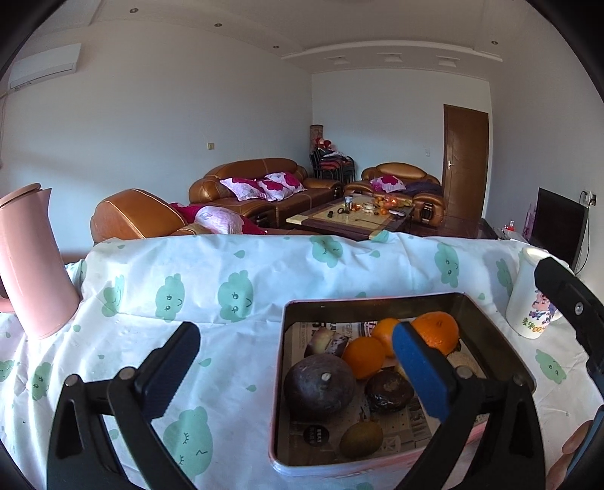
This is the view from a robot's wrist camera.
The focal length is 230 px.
Distance of the kiwi at 361,439 relative to point 174,184? Answer: My estimate is 9 ft.
Which is closer: the dark round fruit at 319,385, point 231,112? Answer: The dark round fruit at 319,385 is closest.
Range to point 374,98? Answer: Point 374,98 sits about 11 ft away.
Estimate depth: point 174,184. Answer: About 7 ft.
What's the distance to point 383,95 from the camera position? Answer: I'd estimate 11 ft.
In three-dimensional space, how far apart are point 231,112 and the dark round fruit at 319,385? Answer: Close to 11 ft.
